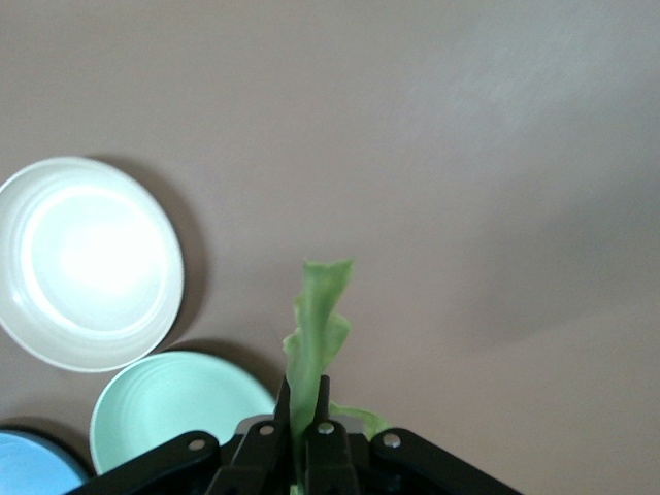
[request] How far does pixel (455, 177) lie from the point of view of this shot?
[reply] 335 millimetres
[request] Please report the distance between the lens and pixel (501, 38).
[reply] 314 millimetres
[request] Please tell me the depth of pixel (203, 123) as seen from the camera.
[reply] 349 millimetres
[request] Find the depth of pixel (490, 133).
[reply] 326 millimetres
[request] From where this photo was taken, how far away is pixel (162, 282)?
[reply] 361 millimetres
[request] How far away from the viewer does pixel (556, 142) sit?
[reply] 322 millimetres
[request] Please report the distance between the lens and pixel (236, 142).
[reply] 349 millimetres
